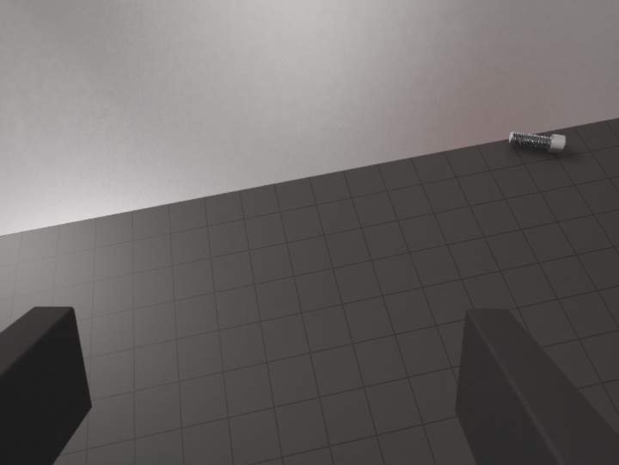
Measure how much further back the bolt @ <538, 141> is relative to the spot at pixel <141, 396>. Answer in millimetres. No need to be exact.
70 mm.
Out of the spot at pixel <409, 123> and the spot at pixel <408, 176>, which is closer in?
The spot at pixel <408, 176>.
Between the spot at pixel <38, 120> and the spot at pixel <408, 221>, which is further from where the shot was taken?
The spot at pixel <38, 120>.
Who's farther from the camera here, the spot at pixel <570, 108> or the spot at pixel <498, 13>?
The spot at pixel <498, 13>.
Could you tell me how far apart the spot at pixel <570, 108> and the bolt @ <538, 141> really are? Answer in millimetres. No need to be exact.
1048 mm.
